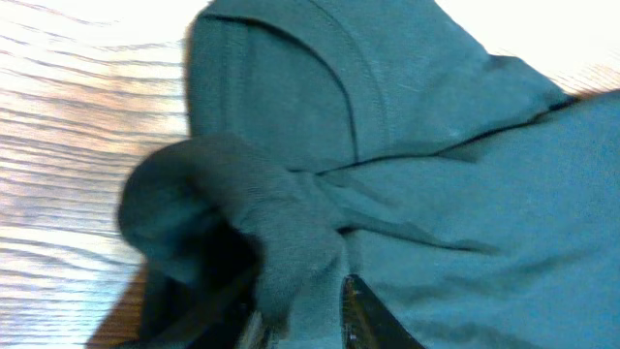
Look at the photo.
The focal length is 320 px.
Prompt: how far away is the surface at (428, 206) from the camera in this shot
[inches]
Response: 7.4 inches

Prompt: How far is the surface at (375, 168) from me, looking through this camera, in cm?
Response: 18.0 centimetres

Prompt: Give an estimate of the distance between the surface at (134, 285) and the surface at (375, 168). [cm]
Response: 14.2 centimetres

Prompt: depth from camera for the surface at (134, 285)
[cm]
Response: 16.0 centimetres

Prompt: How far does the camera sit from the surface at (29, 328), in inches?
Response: 5.8 inches

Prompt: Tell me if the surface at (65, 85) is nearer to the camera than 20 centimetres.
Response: yes

